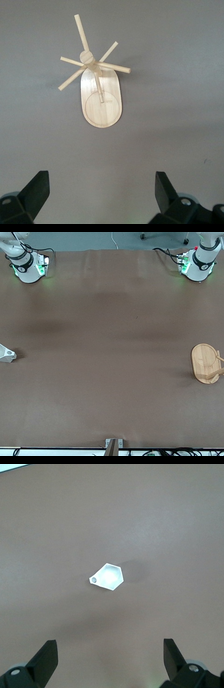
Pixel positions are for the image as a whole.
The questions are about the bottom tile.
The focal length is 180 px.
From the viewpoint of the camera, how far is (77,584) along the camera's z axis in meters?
0.689

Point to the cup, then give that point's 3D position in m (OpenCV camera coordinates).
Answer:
[107,577], at (-0.016, 0.004, 0.628)

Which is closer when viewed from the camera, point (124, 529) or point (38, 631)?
point (124, 529)

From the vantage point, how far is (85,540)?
66.7 cm

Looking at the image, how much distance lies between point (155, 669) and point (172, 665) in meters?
0.666

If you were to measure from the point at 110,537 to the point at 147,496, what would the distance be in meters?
0.193

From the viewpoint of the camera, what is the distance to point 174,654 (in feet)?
0.397

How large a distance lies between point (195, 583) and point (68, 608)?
48.4 centimetres

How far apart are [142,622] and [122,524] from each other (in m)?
0.373

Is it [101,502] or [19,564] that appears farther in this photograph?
[19,564]

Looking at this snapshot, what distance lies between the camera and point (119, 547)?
0.660 metres

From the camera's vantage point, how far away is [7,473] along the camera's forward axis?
66.2cm

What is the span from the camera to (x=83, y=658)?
2.361 ft

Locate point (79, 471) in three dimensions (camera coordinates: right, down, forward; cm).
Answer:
(-11.1, -36.7, 63.7)

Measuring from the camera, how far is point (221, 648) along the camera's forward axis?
2.166 feet

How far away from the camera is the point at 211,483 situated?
0.600 m

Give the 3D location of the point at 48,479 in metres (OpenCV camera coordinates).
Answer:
(-0.225, -0.344, 0.651)
